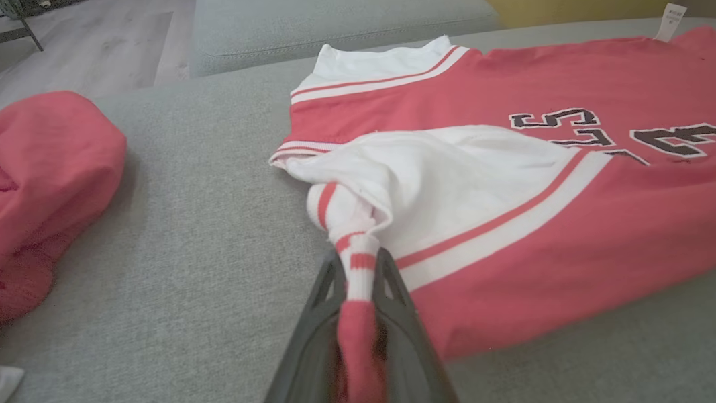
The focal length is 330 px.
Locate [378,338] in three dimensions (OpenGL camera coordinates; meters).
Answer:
(0.005, -0.033, -0.076)

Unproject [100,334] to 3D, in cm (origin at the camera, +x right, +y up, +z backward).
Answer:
(-11.8, -6.1, -14.2)

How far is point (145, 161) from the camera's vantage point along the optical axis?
230mm

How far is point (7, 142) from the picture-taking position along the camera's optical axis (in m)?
0.166

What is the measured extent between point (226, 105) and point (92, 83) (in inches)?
55.46

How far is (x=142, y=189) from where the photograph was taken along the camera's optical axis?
20.8 cm

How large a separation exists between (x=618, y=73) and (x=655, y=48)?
0.080 m

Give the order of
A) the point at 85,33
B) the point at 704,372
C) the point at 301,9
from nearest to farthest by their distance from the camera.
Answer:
the point at 704,372 < the point at 301,9 < the point at 85,33

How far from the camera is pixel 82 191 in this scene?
16.6 centimetres

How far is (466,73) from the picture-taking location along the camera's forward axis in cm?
27.9

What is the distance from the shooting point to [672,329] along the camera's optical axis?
13.6 centimetres

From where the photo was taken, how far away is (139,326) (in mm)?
144

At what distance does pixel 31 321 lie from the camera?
0.147m

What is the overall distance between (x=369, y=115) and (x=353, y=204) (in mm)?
129

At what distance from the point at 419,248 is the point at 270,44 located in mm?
480

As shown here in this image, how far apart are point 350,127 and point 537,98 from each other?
0.147 meters

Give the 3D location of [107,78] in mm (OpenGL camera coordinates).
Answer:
(-987, 485, -1301)

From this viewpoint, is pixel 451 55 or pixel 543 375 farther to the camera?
pixel 451 55

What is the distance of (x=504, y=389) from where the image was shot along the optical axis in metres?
0.123

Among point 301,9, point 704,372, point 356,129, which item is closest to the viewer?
point 704,372

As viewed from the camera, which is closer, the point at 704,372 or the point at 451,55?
the point at 704,372

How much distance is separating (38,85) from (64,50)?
42.2 cm
